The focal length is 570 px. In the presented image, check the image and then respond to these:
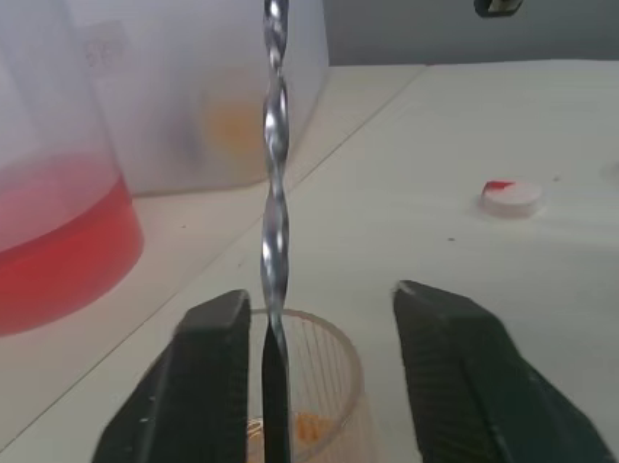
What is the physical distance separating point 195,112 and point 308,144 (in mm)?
139

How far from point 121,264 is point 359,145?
245 mm

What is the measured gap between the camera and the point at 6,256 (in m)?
0.347

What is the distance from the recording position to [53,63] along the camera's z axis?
348 millimetres

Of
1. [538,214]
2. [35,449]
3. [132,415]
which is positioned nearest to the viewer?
[132,415]

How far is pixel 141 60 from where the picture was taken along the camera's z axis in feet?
1.402

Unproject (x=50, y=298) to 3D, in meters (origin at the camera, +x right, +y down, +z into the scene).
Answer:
(-0.172, 0.044, 0.366)

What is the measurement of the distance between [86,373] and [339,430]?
0.235m

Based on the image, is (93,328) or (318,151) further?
(318,151)

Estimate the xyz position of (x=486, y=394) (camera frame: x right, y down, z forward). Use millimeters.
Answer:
(20, 18, 65)

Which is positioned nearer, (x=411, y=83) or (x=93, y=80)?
(x=93, y=80)

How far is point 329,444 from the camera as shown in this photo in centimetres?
14.4

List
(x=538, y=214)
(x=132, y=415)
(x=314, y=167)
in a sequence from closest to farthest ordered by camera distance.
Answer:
(x=132, y=415) < (x=538, y=214) < (x=314, y=167)

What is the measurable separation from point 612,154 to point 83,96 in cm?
37.2

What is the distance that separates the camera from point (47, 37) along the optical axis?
345mm

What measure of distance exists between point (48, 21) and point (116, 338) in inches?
8.01

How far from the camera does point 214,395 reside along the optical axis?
65mm

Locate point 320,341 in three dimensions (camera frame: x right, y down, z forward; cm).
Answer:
(0.3, 3.5, 18.4)

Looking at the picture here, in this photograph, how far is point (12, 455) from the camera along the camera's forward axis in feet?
0.929

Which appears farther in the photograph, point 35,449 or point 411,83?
point 411,83

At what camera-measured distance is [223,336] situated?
0.241 ft

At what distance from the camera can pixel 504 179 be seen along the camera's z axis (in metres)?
0.424

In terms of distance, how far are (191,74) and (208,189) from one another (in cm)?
10.3
